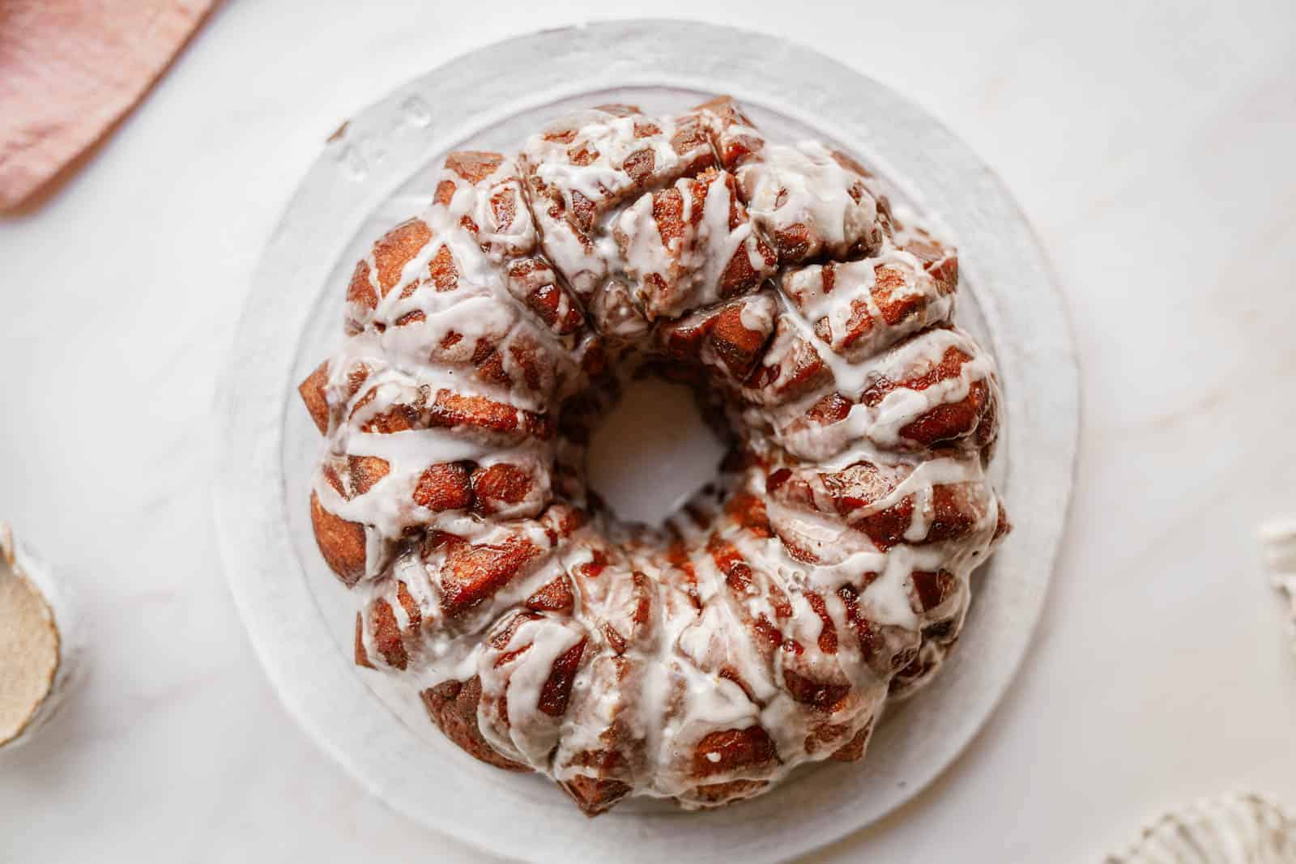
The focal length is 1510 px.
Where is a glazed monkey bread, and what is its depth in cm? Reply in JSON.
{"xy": [736, 559], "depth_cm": 55.1}
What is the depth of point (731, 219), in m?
0.53
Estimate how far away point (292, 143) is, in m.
0.64
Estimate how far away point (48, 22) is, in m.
0.64
